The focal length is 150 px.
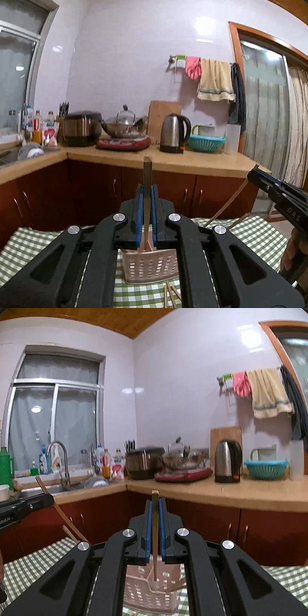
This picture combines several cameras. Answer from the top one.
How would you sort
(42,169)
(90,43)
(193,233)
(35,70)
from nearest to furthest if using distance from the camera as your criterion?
(193,233) < (42,169) < (35,70) < (90,43)

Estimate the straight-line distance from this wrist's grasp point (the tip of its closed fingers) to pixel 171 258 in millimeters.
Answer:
217

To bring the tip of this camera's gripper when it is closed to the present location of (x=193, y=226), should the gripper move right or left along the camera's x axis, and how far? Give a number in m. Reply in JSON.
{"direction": "right", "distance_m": 0.028}

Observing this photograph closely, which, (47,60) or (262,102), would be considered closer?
(47,60)

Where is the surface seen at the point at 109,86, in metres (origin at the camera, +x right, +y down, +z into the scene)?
(-0.404, -0.625, 1.203)

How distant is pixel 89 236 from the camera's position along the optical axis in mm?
66

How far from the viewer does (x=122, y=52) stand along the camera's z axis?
3.662 ft

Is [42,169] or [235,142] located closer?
[42,169]

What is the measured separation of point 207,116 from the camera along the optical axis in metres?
1.11

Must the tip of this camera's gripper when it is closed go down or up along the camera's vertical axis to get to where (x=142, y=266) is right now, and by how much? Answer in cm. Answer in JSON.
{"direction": "down", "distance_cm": 19.6}

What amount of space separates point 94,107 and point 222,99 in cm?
111.9

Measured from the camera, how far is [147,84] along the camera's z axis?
1145 mm

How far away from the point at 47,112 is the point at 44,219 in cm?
88.2

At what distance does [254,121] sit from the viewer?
4.113 feet

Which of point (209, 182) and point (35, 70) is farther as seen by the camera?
point (35, 70)

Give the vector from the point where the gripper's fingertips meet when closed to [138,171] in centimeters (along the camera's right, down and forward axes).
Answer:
(-6.9, 5.0, 56.1)

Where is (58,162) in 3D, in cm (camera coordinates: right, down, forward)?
(-52.6, 4.9, 68.7)

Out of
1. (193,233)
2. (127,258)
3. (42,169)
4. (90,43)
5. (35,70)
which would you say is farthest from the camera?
(90,43)

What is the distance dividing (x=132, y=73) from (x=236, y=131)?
971 mm

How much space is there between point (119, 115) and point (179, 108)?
20.61 inches

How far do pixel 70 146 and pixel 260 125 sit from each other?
176.6 centimetres

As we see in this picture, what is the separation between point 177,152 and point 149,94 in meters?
0.61

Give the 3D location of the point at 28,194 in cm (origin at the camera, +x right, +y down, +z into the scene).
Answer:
(-57.1, 19.0, 46.9)

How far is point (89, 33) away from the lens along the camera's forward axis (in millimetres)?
1112

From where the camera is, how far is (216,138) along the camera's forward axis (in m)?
0.86

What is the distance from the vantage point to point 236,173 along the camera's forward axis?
59.8cm

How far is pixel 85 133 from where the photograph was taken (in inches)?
34.53
